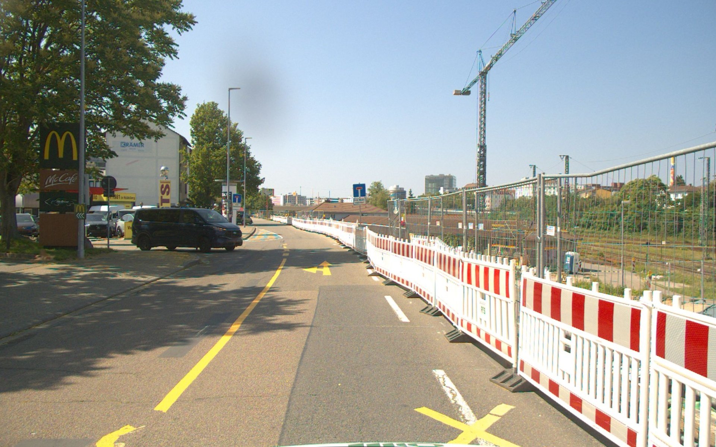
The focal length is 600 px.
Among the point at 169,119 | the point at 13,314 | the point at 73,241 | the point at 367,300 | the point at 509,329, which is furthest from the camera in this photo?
the point at 169,119

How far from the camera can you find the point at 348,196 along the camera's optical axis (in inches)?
1121

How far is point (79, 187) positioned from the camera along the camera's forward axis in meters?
21.3

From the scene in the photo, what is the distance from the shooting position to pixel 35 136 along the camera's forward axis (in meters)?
23.0

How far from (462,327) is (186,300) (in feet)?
20.1

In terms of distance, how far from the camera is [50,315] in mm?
9968

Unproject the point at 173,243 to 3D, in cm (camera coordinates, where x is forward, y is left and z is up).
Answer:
(2750, 870, -101)

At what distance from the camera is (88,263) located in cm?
1896

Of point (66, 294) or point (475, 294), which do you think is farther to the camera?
point (66, 294)

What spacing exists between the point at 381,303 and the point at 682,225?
7548mm

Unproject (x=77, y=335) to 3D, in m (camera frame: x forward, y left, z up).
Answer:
(8.37, 3.99, -1.54)

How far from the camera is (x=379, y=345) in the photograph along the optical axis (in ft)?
24.2

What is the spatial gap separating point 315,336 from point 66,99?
16.5m

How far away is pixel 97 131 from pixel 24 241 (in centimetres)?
482

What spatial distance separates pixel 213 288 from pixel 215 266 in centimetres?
671

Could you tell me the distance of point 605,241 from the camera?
489 cm

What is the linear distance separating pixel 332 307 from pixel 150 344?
3624 millimetres

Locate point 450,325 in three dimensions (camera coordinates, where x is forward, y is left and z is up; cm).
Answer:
(892, -128, -149)

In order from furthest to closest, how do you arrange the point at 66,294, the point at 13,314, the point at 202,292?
1. the point at 202,292
2. the point at 66,294
3. the point at 13,314

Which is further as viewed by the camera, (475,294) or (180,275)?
(180,275)

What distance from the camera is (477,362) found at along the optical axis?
21.9ft

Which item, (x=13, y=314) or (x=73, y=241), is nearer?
(x=13, y=314)

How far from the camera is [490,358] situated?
6.79 m
